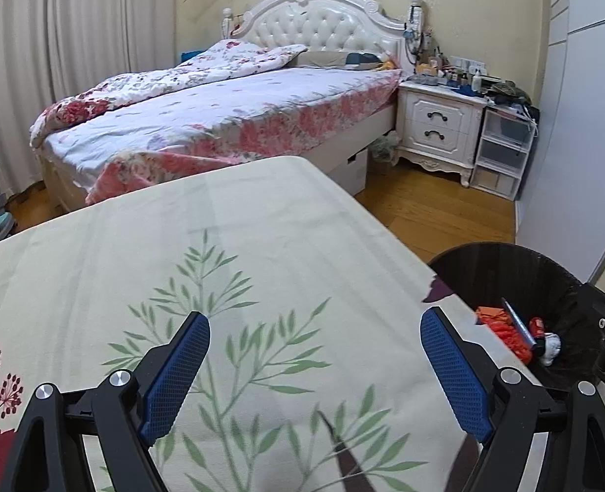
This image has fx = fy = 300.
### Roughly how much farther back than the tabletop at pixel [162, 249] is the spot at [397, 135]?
51.6 inches

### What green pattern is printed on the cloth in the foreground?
Leafy stems

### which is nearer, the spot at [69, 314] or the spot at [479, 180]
the spot at [69, 314]

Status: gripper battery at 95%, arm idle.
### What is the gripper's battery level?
95%

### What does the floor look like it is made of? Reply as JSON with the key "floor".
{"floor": "wood"}

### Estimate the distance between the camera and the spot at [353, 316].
8.2 inches

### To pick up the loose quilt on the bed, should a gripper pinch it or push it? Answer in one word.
Pinch

